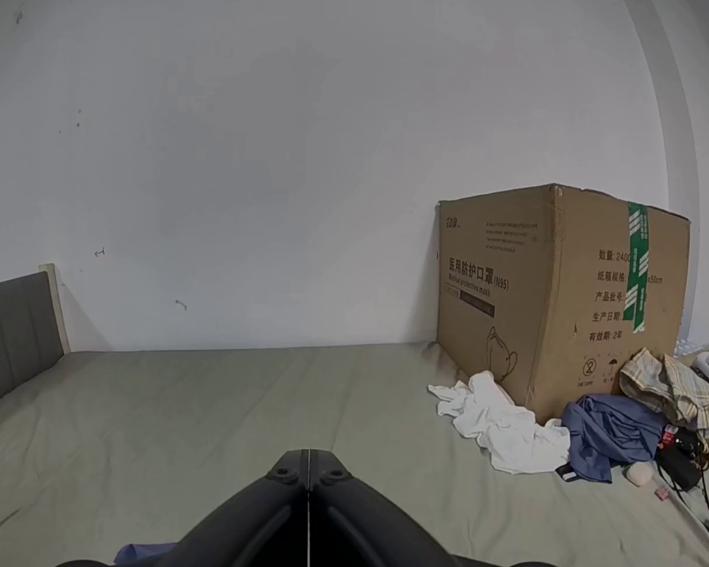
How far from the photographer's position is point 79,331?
40.58 inches

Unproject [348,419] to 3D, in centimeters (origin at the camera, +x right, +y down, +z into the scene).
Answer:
(-0.9, 29.0, 66.6)

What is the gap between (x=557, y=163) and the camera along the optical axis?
1145mm

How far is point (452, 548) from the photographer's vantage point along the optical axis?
1.091ft

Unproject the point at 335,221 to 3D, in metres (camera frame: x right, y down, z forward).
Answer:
(-0.061, -0.209, 1.101)

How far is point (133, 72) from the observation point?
913mm

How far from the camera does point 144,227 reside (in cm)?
102.0

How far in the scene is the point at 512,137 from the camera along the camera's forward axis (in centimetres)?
111.1

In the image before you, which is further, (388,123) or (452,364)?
(388,123)

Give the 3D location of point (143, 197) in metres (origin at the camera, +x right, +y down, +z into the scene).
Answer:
(-0.741, -0.333, 1.003)

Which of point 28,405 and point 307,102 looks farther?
point 307,102

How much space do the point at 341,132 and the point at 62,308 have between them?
131.2cm

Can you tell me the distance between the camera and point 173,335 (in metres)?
1.090

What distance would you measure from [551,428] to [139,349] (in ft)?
4.420

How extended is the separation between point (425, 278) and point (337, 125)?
1.994 ft

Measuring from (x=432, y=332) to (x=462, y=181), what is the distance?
1.827 ft

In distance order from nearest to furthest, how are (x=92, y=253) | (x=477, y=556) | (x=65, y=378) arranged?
(x=477, y=556)
(x=65, y=378)
(x=92, y=253)

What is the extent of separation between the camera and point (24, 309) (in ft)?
2.535

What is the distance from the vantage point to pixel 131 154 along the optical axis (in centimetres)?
97.0

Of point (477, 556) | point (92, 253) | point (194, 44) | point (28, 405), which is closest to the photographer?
point (477, 556)

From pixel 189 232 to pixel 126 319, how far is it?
1.430 ft

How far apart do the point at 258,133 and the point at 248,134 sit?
0.034 meters

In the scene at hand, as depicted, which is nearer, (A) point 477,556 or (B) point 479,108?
(A) point 477,556
